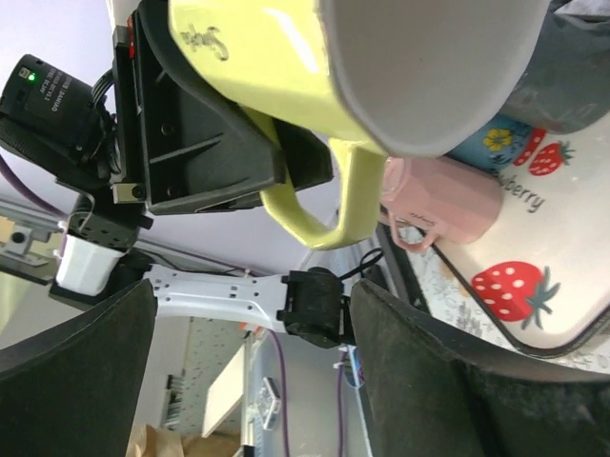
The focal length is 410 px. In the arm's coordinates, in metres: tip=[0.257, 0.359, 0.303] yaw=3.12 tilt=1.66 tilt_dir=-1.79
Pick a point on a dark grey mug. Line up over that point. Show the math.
Dark grey mug: at (575, 81)
Where the gripper would land: right of the picture
Offset right in the picture: about 0.101 m (measured parallel to the ground, though from here the point appears left of the landing spot)
Offset up in the picture: about 0.233 m
Picture right, in the arm's axes = (cos(yaw), sin(yaw)) = (cos(3.12), sin(3.12)) = (-1.000, 0.022)
Picture up, in the arm's axes = (-sin(yaw), cos(yaw)) = (-0.022, -1.000)
Move = offset right * picture right + offset up * picture up = 0.101 * (-1.000, 0.022) + 0.233 * (-0.022, -1.000) = (-0.106, -0.231) m
Target = tip + move = (0.257, 0.359) + (-0.106, -0.231) = (0.151, 0.128) m
Length of the move = sqrt((-0.106)^2 + (-0.231)^2) = 0.254 m
Already lined up (within 0.02 m)? 0.254 >= 0.02, so no
